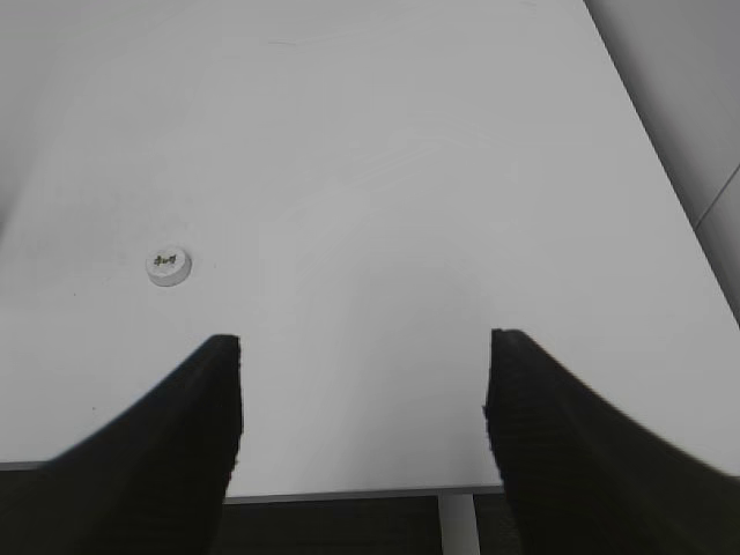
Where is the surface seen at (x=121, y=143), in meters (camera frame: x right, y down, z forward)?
(-0.218, -0.098, 0.497)

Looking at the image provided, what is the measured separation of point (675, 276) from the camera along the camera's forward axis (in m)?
0.415

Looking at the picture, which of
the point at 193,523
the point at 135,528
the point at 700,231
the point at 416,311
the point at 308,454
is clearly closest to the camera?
the point at 135,528

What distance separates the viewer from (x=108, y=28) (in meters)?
0.595

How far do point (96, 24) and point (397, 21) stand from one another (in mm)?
315

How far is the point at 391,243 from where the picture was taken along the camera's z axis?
17.11 inches

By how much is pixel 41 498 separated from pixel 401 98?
19.78 inches

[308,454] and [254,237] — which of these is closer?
[308,454]

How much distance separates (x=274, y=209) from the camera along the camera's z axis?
0.454 m

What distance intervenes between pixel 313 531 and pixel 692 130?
89.5 cm

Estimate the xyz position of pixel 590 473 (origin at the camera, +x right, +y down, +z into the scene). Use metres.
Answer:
(0.027, 0.027, 0.071)

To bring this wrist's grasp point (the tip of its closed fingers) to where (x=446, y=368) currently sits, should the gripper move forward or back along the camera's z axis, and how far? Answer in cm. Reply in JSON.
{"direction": "forward", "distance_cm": 25.3}

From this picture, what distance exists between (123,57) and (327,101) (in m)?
0.216

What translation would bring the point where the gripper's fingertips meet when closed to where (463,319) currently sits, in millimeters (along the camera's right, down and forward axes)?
(64, 19, 275)

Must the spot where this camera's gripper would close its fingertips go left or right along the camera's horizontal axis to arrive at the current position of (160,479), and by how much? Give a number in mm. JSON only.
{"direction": "left", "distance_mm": 27}

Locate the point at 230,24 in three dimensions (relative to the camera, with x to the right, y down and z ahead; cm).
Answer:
(-14.9, -24.3, 59.9)

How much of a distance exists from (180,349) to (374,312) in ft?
0.436

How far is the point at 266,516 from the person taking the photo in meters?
1.046

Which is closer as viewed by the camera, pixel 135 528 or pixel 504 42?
pixel 135 528

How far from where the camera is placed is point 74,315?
399mm

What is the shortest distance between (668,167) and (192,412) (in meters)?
0.519

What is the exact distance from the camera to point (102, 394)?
1.196ft

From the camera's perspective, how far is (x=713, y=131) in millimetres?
447

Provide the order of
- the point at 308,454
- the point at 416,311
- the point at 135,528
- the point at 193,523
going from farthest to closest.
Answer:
the point at 416,311 → the point at 308,454 → the point at 193,523 → the point at 135,528

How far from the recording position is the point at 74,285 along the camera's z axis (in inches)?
16.26

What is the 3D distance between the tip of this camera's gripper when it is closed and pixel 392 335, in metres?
0.269

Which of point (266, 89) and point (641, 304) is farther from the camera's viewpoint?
point (266, 89)
